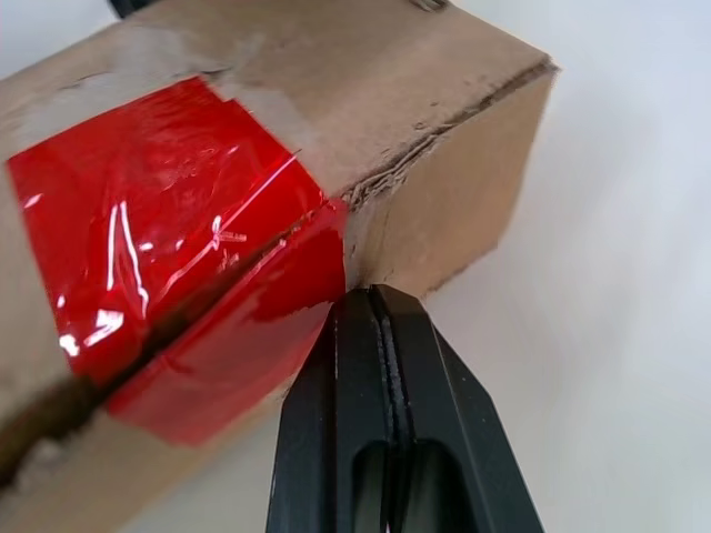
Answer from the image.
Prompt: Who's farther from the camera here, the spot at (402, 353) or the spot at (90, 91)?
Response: spot at (90, 91)

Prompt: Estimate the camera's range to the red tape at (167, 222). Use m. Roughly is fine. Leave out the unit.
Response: 0.07

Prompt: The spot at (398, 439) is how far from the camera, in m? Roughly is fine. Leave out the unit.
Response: 0.06

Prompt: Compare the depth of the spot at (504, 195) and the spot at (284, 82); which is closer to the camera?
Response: spot at (284, 82)

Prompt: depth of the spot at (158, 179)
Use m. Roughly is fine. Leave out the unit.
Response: 0.08

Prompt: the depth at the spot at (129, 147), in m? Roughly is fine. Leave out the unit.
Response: 0.08

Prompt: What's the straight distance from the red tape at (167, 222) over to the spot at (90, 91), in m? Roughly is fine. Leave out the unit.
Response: 0.04

